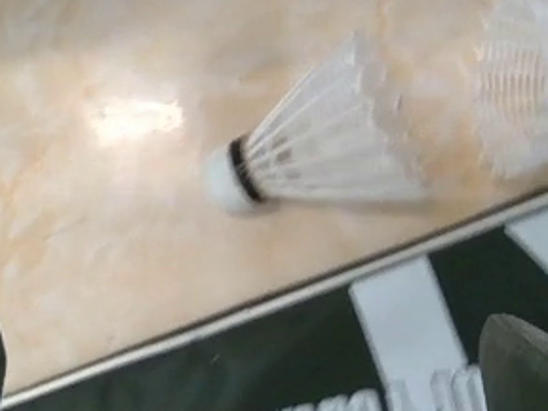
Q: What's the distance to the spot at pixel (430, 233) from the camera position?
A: It's about 29.9 centimetres away.
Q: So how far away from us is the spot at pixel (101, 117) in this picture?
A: Somewhere near 34.0 centimetres.
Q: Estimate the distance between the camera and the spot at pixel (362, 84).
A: 27.9 centimetres from the camera.
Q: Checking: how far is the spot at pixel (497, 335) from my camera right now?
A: The spot at pixel (497, 335) sits about 14.1 centimetres away.
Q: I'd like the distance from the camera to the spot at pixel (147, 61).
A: Roughly 34.3 centimetres from the viewpoint.
